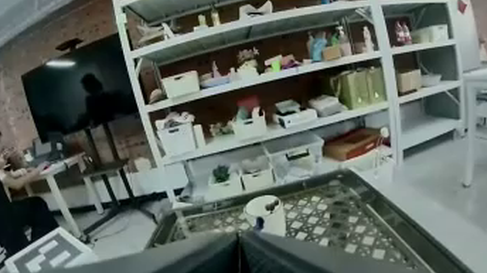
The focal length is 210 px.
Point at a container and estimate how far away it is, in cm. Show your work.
Pixel: (181, 84)
Opposite edges: (164, 89), (198, 80)
Span in the image = √((198 − 164)² + (89 − 80)²) = 35 px
Real span ≈ 24.5 cm
Depth = focal length × real span ÷ span in the image = 210 × 24.5 ÷ 35 = 147.0 cm
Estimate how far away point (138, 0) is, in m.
1.363
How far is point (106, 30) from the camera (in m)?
1.975
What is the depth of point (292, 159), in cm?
146.7
